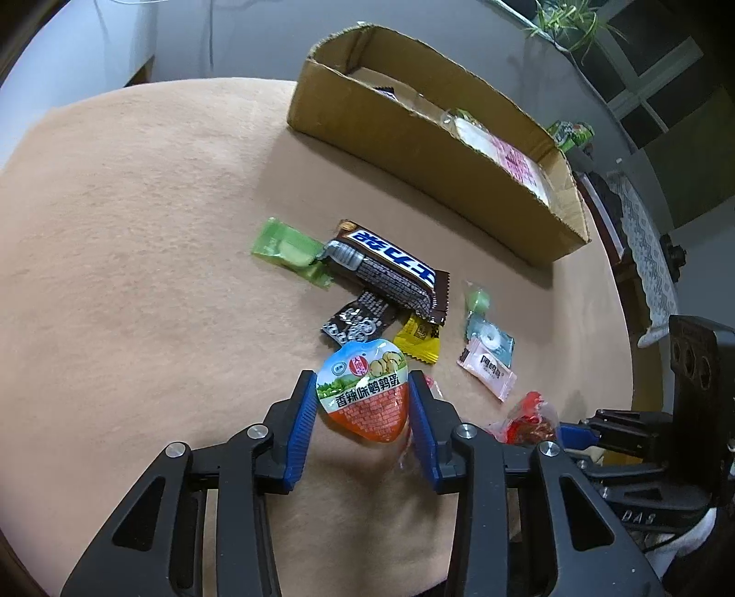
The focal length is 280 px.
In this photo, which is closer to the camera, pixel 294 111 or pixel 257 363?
pixel 257 363

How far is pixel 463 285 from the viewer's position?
7.39 inches

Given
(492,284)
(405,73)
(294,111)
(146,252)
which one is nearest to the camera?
(146,252)

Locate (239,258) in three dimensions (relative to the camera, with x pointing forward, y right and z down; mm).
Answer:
(136, -64, -24)

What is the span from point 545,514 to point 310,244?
0.154 meters

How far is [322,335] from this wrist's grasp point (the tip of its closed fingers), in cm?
3.0

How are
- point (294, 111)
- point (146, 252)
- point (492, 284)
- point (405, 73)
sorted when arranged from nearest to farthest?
point (146, 252) → point (294, 111) → point (492, 284) → point (405, 73)

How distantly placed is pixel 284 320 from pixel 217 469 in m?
0.085

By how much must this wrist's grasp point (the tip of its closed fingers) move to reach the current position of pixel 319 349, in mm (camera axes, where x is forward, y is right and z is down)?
(8, -22, -12)

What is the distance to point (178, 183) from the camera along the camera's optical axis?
0.434ft

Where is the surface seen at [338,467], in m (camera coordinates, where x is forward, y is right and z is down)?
(0.123, -0.012, 0.081)

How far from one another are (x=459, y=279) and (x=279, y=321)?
124 millimetres

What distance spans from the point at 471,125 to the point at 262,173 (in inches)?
7.45

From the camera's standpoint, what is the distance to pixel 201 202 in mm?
135

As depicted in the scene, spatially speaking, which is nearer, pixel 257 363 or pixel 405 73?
pixel 257 363

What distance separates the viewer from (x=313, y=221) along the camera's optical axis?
0.520ft

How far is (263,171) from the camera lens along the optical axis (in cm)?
15.5

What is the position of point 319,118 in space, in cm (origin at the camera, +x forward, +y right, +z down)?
(15.7, -2.9, -12.5)

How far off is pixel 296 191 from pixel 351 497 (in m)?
0.176

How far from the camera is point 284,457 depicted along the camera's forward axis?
0.226ft

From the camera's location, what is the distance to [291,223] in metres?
0.153

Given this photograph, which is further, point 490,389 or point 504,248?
point 504,248

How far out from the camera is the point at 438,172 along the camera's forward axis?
17.1 centimetres

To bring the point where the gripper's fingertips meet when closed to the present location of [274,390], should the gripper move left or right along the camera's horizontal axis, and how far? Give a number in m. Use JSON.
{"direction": "left", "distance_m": 0.041}

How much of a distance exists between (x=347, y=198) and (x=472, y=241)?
0.336 feet

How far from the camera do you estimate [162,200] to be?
0.413 ft

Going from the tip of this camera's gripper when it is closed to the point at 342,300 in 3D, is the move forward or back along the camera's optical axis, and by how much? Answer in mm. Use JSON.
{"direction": "forward", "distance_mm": 21}
